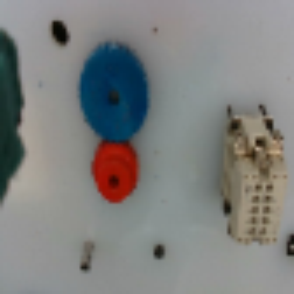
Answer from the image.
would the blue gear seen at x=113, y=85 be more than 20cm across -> no
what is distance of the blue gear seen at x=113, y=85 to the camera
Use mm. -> 275mm
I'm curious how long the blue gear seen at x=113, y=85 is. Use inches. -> 4.1in
